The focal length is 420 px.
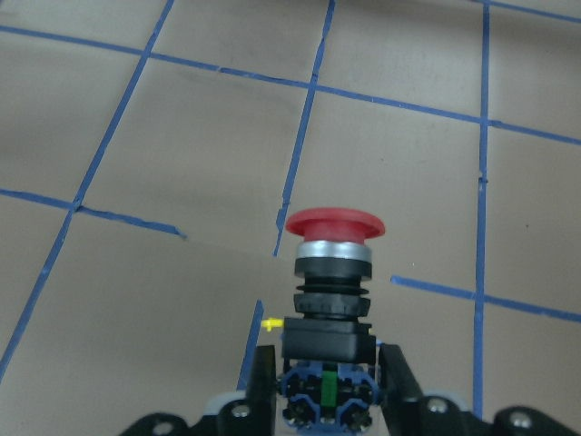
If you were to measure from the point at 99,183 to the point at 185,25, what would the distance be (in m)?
0.27

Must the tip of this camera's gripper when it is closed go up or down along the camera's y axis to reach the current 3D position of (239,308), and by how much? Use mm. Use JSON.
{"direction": "down", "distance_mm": 39}

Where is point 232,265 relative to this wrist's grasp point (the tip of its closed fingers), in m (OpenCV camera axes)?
(-0.080, -0.005, 0.315)

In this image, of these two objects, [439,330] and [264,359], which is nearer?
[264,359]

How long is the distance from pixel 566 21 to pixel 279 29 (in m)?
0.46

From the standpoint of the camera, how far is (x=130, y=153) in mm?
527

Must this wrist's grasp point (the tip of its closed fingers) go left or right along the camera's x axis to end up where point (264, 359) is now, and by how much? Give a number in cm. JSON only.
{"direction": "left", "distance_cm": 2.2}

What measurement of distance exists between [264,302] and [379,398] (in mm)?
324

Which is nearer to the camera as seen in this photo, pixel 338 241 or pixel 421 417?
pixel 421 417

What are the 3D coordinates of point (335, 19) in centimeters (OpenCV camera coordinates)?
(6.4, -30.3, 63.7)

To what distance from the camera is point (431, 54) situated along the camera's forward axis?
2.031 feet

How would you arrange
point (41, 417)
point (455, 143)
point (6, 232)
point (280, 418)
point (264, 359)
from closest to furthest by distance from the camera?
1. point (264, 359)
2. point (280, 418)
3. point (41, 417)
4. point (6, 232)
5. point (455, 143)

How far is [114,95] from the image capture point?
22.10 inches

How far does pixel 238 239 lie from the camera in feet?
1.60

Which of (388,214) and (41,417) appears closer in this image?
(41,417)

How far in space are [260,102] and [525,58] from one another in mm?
402

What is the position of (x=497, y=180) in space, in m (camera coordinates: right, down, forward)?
(0.262, -0.050, 0.538)

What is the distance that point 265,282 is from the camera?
0.47 meters

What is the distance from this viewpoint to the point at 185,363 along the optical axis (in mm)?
432

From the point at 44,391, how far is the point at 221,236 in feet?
0.77

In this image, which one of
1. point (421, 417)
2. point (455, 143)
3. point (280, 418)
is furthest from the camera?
point (455, 143)

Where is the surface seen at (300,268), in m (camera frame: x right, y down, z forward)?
(0.003, 0.018, 0.154)

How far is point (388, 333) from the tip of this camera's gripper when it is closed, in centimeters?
31.4

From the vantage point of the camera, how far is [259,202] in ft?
1.67

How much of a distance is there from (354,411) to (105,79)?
572 millimetres

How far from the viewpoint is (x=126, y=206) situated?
0.50 m

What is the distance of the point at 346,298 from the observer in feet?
0.47
